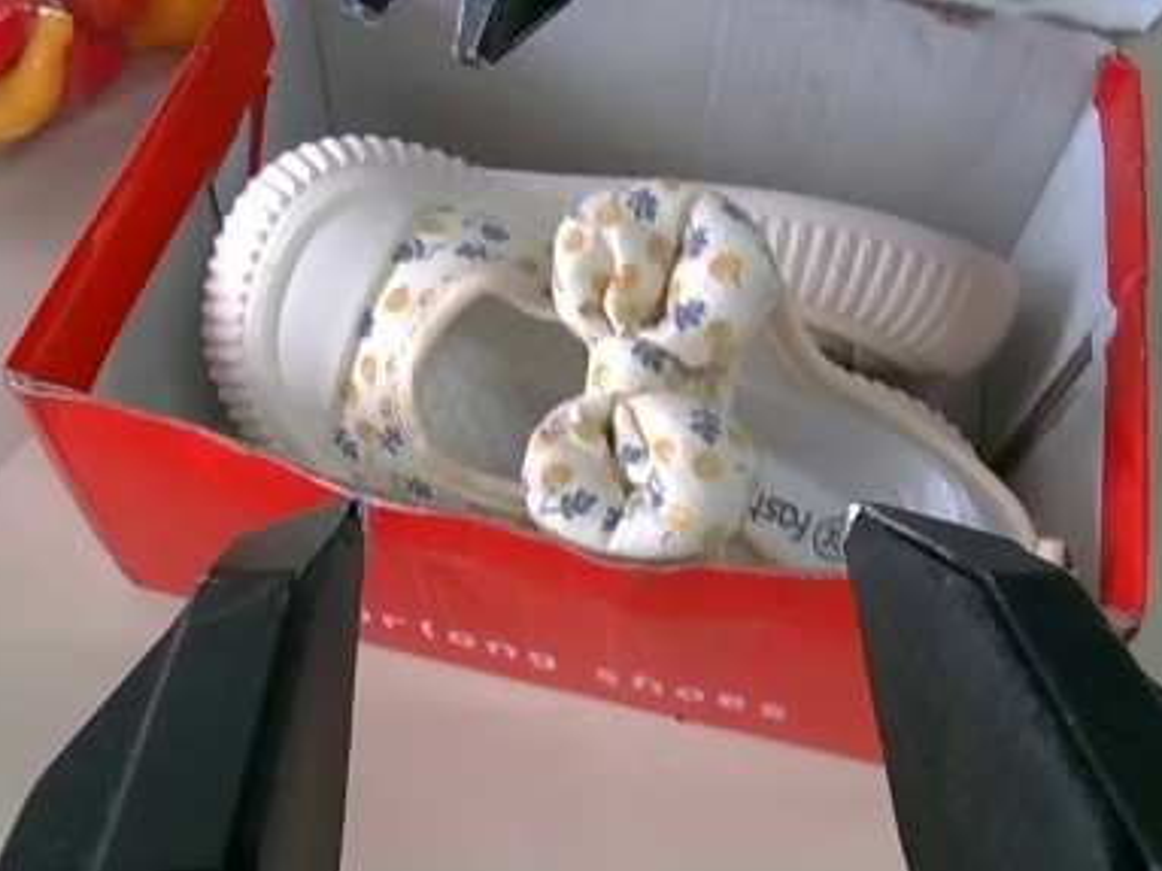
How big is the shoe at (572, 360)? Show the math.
Real size ≈ 13.9 cm
Endpoints: (206, 308), (929, 411)
Apparent size = √((929 - 206)² + (411 - 308)²) = 730 px
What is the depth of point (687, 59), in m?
0.27
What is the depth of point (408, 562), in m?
0.22
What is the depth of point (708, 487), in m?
0.18
